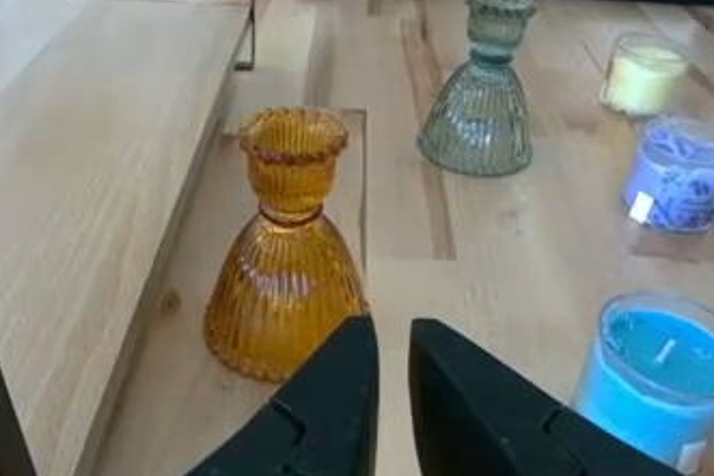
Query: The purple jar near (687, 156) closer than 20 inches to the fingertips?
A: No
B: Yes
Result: B: Yes
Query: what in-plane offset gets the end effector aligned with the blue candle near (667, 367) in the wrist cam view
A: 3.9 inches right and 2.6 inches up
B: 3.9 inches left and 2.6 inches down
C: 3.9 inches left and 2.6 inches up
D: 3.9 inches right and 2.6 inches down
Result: D: 3.9 inches right and 2.6 inches down
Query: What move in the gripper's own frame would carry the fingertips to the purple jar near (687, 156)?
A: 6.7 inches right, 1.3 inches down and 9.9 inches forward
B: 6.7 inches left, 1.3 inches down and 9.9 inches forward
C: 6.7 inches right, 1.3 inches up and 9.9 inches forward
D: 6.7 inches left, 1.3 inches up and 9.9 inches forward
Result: A: 6.7 inches right, 1.3 inches down and 9.9 inches forward
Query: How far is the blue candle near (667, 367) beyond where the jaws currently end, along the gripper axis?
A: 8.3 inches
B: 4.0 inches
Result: B: 4.0 inches
